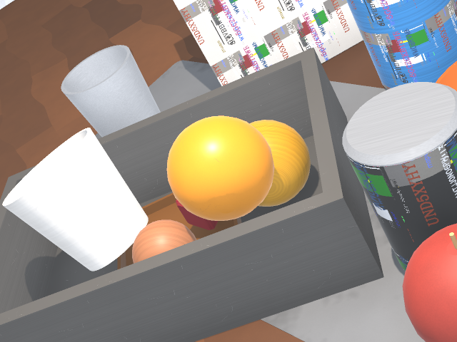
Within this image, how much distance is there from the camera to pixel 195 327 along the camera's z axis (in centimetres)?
56.3

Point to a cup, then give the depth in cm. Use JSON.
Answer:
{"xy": [79, 202], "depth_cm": 57.8}

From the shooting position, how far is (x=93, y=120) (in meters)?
0.73

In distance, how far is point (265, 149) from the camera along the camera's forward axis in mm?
553

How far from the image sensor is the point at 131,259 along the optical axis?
0.67 m

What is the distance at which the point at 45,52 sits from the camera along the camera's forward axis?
3.851 feet

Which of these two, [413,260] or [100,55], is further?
[100,55]

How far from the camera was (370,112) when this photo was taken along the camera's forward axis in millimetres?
488

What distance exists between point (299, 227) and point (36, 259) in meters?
0.29

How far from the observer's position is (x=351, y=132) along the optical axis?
482 mm

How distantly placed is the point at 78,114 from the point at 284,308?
48.7 cm

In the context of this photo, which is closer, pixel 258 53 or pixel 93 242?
pixel 93 242

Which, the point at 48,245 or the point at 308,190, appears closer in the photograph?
the point at 308,190

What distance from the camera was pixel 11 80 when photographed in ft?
3.76

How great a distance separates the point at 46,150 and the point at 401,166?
1.849 ft

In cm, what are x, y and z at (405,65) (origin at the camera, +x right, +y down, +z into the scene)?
(14.3, -8.6, 65.0)

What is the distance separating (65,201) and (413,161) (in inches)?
10.04

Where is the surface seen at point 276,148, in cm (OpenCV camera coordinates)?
(3.6, -1.7, 60.0)
